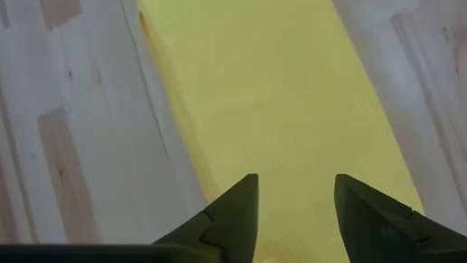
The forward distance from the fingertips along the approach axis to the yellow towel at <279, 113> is 12 centimeters.
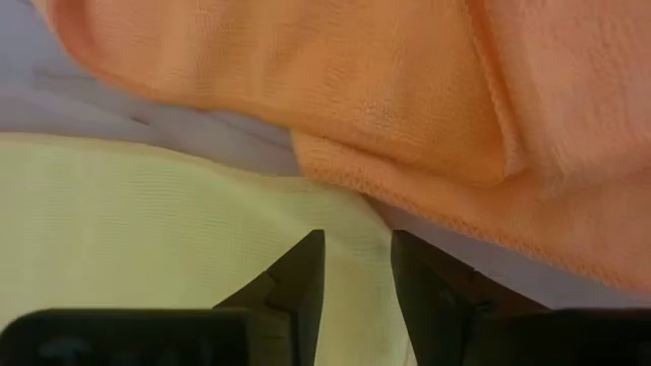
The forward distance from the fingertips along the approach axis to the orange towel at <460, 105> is 1 centimeter.
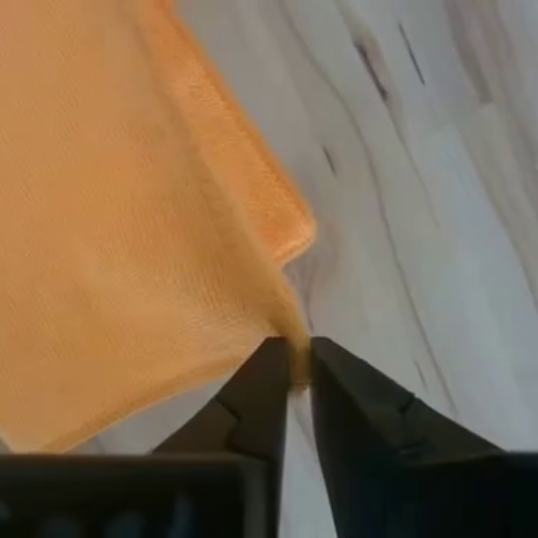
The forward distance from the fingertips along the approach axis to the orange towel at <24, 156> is 7 centimeters.
